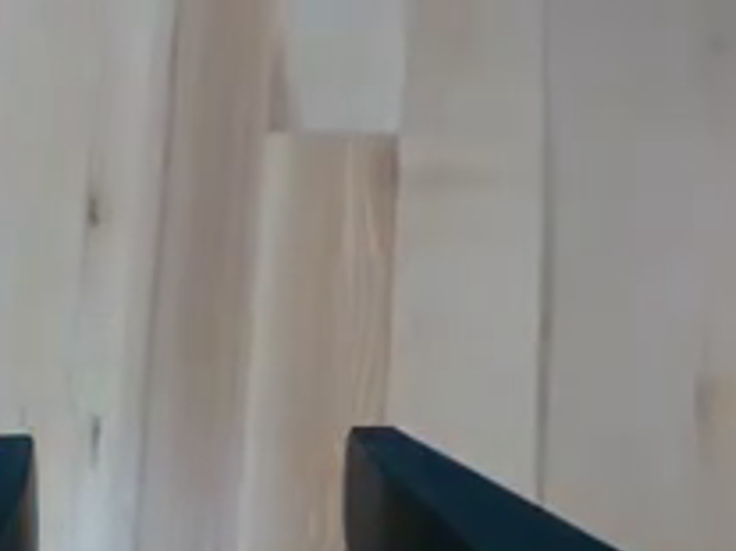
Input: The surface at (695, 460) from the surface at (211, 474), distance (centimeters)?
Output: 14.1 cm.
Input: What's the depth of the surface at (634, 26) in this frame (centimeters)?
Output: 39.3 cm.
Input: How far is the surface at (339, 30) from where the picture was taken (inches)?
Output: 15.7 in.
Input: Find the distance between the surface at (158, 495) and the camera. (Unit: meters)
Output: 0.368 m.
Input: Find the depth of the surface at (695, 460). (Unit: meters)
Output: 0.364 m.
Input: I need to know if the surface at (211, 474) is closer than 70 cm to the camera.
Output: Yes.
